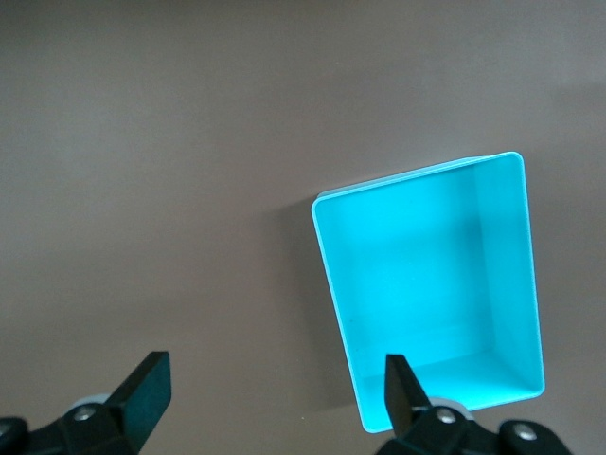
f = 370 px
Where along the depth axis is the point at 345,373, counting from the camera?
56.9 cm

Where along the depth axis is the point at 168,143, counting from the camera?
48.3 cm

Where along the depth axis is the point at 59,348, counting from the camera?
54.8 cm

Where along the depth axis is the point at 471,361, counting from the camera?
55.3 cm

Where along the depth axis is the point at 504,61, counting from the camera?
46.8 cm

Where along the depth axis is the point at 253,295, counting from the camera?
53.5 cm

